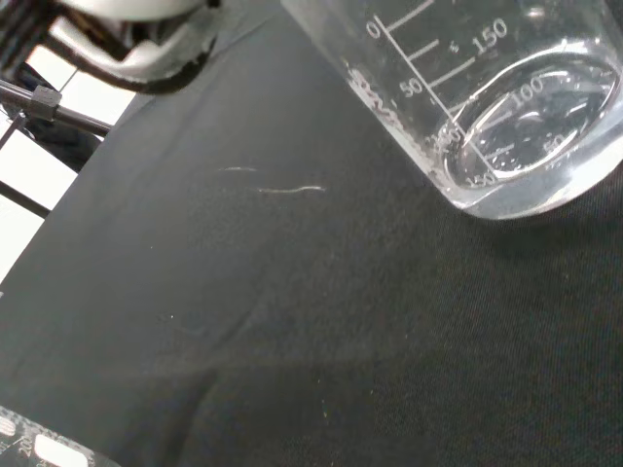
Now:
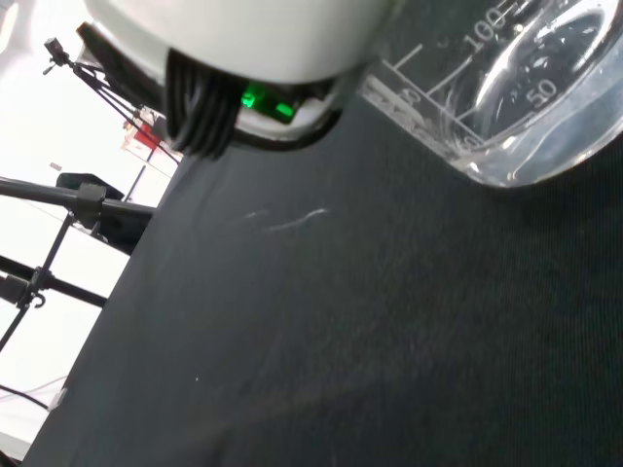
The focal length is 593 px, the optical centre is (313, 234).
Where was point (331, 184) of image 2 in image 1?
[328, 163]
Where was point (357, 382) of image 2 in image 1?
[350, 355]
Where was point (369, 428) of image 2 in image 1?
[360, 395]
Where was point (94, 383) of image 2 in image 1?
[39, 295]
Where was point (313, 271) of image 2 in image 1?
[307, 244]
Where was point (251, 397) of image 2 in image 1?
[236, 346]
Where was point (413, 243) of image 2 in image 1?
[412, 244]
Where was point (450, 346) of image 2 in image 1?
[441, 342]
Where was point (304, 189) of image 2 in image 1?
[297, 159]
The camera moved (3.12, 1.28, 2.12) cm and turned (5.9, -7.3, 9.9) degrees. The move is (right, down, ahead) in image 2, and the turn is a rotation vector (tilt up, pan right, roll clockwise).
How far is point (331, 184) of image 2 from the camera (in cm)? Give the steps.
Match in image 1: (328, 163)
Lens distortion: small
With the camera's turn undone = (328, 163) rotated by (-5.9, 7.3, -9.9) degrees = (396, 216)
Parallax in x = 396 - 331 = 65 px
Pixels from centre = 396 - 313 = 83 px
Depth = (focal length · move right - pixels from centre · move ahead) / parallax = (593 · 3.12 - 83 · 2.12) / 65 = (1850.16 - 175.96) / 65 = 1674.2 / 65 = 25.8 cm
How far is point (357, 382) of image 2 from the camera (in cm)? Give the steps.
Match in image 1: (350, 355)
Lens distortion: small
With the camera's turn undone = (350, 355) rotated by (-5.9, 7.3, -9.9) degrees = (455, 408)
Parallax in x = 455 - 357 = 98 px
Pixels from centre = 455 - 313 = 142 px
Depth = (focal length · move right - pixels from centre · move ahead) / parallax = (593 · 3.12 - 142 · 2.12) / 98 = (1850.16 - 301.04) / 98 = 1549.12 / 98 = 15.8 cm
